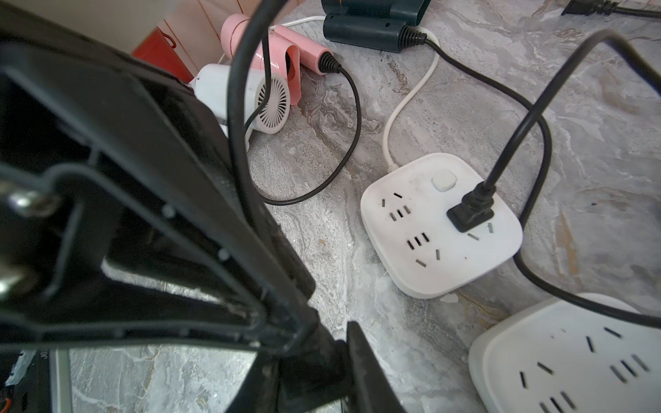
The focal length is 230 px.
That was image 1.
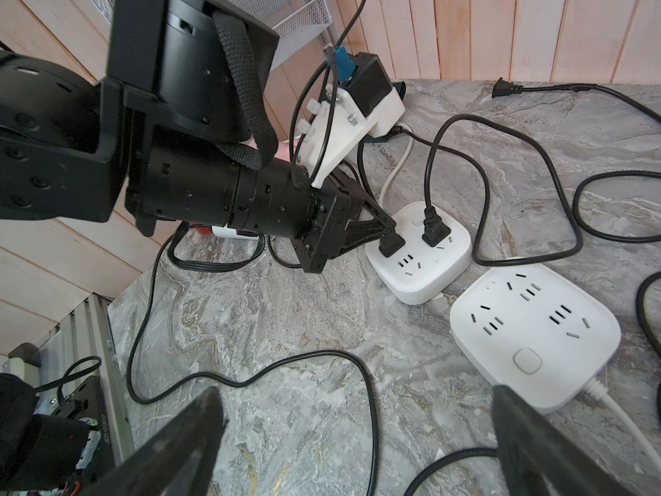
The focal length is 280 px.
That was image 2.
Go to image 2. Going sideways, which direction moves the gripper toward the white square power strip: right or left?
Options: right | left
right
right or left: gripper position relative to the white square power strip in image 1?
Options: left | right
left
